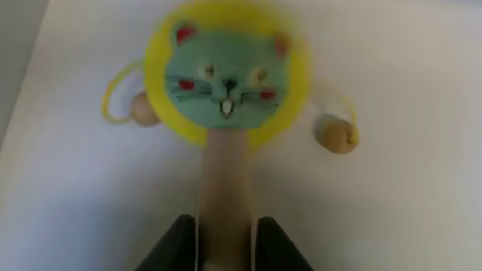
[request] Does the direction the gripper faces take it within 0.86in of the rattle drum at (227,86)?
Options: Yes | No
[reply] No
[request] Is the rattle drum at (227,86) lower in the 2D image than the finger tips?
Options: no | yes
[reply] no
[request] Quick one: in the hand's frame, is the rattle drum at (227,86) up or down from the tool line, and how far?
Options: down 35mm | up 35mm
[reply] up 35mm
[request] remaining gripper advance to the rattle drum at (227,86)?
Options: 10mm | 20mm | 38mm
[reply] 20mm
